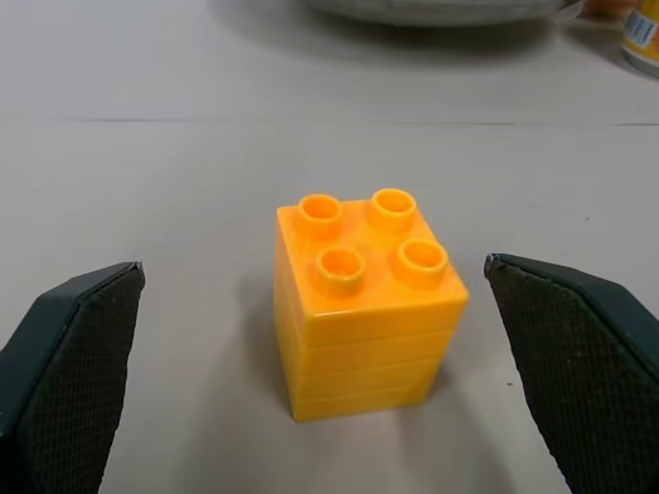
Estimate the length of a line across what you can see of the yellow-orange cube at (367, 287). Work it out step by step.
Real size ≈ 4.8 cm
Opposite edges: (355, 201), (386, 409)
Size in pixels = √((386 - 355)² + (409 - 201)²) = 210 px
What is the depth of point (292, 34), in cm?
28.9
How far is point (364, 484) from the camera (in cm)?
10.0
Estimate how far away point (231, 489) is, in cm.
9.7
